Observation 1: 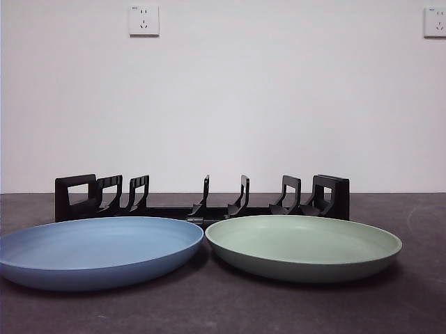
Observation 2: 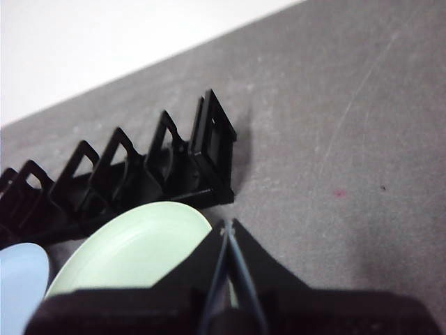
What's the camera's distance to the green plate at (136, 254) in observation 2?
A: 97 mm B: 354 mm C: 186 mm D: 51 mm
B
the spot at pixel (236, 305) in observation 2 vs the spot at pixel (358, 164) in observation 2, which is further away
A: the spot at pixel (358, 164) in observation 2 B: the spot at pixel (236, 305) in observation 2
A
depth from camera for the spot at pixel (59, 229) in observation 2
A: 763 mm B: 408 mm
B
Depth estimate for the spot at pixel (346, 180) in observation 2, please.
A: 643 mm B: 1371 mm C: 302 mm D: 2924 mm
C
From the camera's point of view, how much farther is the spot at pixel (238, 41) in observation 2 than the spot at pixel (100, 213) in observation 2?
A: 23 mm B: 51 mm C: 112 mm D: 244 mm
D
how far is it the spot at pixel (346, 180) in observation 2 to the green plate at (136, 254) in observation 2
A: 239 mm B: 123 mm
A
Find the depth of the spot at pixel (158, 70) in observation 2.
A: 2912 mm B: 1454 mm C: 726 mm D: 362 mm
C
